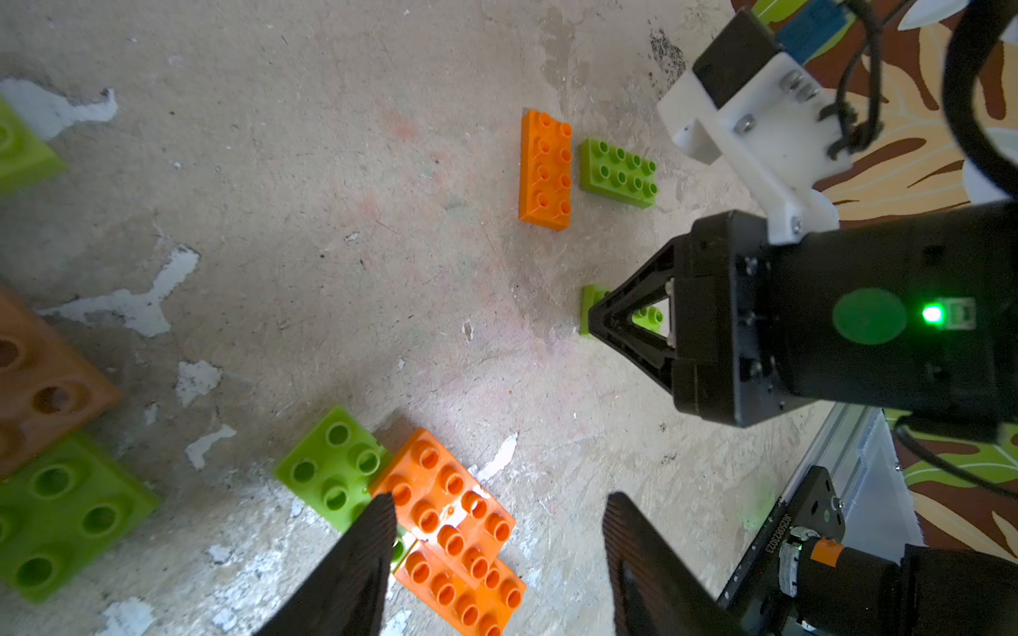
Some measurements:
Measure longest side of the orange plate at (544, 170).
65 millimeters
Depth-wise, the lime plate at (619, 170) or the orange bricks at (452, 512): which comes first?
The orange bricks
distance from the orange bricks at (452, 512) to the square lime brick at (330, 467)?
54 millimeters
how far apart the lime plate at (619, 170) and the orange plate at (544, 170)
69 millimeters
